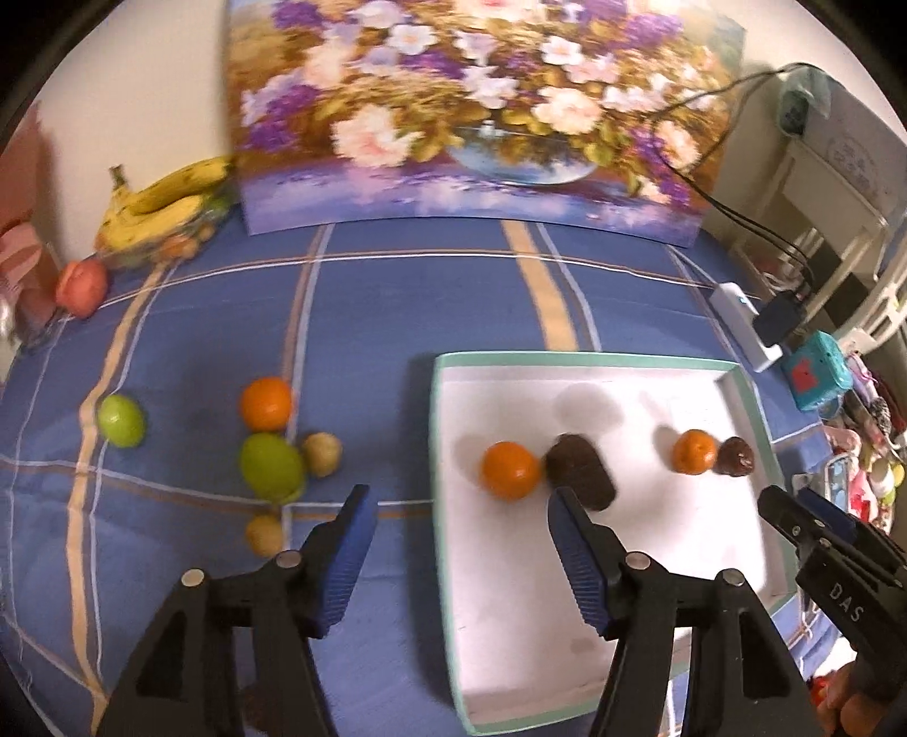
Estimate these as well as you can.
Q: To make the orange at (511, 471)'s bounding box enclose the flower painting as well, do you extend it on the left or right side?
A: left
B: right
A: A
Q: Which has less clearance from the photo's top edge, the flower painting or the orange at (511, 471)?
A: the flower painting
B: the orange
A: A
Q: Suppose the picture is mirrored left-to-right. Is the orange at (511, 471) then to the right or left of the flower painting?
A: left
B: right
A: A
